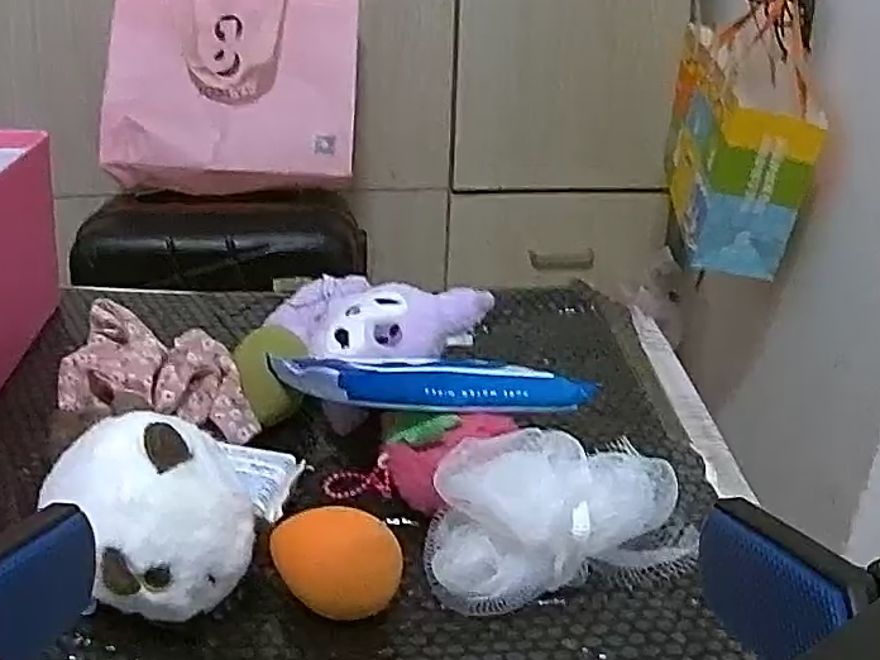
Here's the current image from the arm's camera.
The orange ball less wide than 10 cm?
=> yes
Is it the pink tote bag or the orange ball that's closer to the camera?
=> the orange ball
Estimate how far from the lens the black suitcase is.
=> ~109.1 cm
